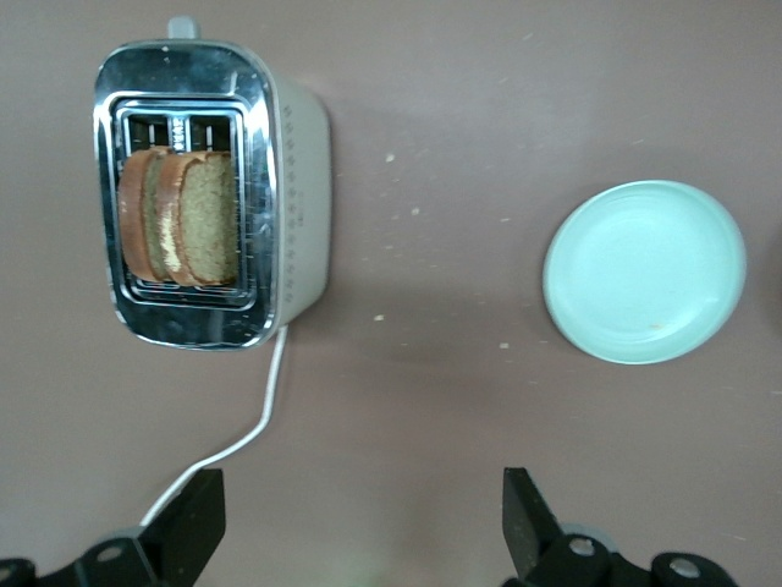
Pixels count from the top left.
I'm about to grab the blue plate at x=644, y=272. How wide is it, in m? I'd put it at 0.205 metres.
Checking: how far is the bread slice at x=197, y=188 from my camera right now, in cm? That's 35.4 centimetres.
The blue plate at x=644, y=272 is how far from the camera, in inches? About 20.1 inches from the camera.
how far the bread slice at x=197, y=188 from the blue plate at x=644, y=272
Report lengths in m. Roughly 0.450 metres in a straight line.
